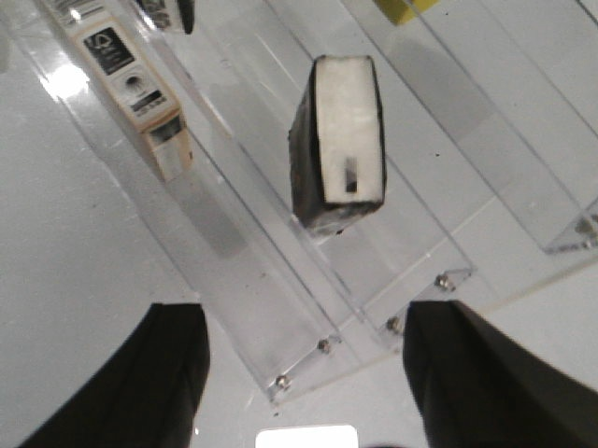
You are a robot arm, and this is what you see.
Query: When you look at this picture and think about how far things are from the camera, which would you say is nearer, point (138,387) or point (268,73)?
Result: Point (138,387)
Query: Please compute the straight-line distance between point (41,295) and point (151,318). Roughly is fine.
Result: 21 centimeters
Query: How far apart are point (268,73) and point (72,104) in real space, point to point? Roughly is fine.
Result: 13 centimeters
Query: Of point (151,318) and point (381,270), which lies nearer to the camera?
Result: Point (151,318)
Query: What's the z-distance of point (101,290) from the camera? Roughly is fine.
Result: 28 centimeters
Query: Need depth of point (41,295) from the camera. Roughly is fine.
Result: 28 centimeters
